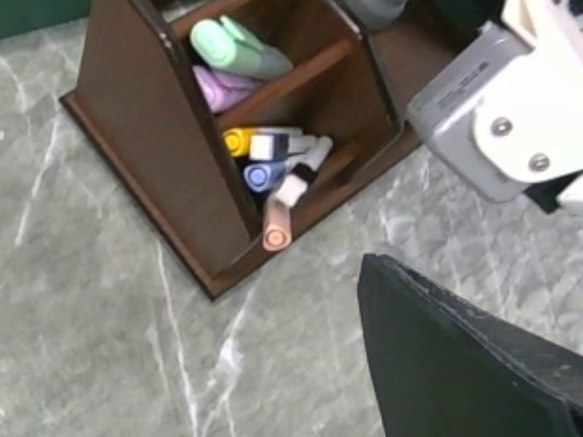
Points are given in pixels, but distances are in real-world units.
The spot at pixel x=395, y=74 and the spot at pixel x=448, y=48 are 4.2 cm apart.
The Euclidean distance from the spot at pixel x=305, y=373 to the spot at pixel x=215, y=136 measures 16.4 cm.
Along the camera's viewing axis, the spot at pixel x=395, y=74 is 40.5 cm out.
